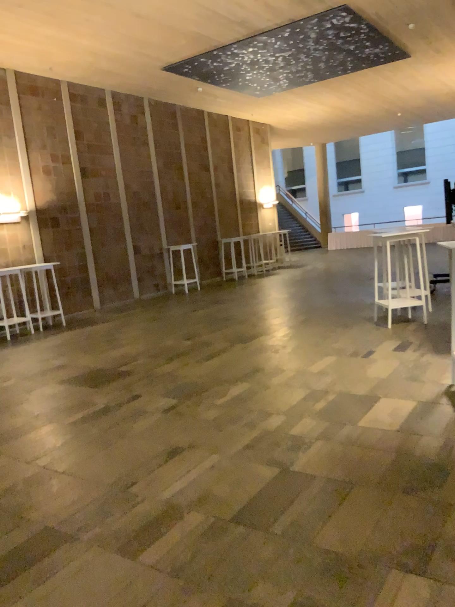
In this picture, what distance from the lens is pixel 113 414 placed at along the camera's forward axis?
4.24 metres

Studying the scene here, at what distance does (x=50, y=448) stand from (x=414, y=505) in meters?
2.52

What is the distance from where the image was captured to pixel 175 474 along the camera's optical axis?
3111 millimetres

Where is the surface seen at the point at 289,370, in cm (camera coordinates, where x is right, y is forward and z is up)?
(61, 493, -71)

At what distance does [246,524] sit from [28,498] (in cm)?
136

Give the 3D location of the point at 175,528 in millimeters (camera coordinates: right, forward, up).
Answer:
(-257, 2555, -1167)

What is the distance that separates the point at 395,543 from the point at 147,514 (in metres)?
1.26

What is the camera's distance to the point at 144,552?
2393mm

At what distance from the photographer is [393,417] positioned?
11.9 ft

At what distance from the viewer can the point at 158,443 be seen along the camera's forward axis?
11.8 ft

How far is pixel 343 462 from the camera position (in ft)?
10.0

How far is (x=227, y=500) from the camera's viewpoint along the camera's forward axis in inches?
109

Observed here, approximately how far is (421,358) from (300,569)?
10.4 feet

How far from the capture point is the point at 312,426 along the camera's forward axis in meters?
3.61

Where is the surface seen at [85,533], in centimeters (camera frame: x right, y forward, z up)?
(-72, 259, -121)

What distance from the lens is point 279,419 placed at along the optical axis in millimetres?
3785
